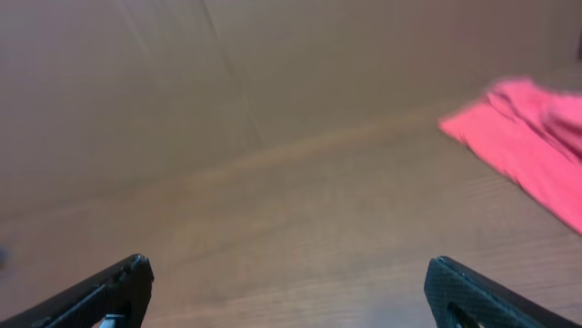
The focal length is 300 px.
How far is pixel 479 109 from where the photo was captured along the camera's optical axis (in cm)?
49.9

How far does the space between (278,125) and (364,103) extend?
0.189 metres

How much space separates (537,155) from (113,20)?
0.706 metres

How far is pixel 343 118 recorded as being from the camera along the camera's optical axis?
64.4cm

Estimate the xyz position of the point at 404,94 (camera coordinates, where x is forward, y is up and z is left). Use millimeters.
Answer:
(619, 144, -244)

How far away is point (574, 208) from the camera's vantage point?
31.4 cm

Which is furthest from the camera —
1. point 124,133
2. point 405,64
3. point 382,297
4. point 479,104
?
point 124,133

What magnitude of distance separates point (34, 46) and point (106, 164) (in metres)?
0.271

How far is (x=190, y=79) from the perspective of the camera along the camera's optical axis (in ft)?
1.937

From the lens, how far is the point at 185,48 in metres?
0.558

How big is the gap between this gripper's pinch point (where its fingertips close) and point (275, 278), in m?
0.288

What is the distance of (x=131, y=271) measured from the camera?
8.4 centimetres

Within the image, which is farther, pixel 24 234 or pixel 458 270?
pixel 24 234

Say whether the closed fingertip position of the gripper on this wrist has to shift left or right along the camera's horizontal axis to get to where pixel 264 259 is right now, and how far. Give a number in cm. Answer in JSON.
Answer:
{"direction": "left", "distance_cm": 3.2}

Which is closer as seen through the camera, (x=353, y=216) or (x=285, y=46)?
(x=353, y=216)

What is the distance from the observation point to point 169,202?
0.590 meters

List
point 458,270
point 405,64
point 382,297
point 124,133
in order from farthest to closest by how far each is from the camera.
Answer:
point 124,133
point 405,64
point 382,297
point 458,270

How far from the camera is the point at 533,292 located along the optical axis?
0.263m

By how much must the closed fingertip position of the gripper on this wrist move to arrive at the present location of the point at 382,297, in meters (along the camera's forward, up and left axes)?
(0.207, -0.103, -0.097)

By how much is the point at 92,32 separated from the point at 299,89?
40.1 centimetres

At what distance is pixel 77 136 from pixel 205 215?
1.260 ft

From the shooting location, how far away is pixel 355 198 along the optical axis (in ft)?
1.433

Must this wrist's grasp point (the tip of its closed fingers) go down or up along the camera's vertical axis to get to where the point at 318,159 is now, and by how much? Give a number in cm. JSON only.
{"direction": "up", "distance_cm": 4.0}

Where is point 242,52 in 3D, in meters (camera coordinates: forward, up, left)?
(0.565, 0.211, 0.088)

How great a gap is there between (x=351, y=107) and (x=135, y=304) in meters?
0.596

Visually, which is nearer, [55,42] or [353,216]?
[353,216]

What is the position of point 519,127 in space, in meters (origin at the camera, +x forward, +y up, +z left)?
(0.432, 0.053, -0.342)
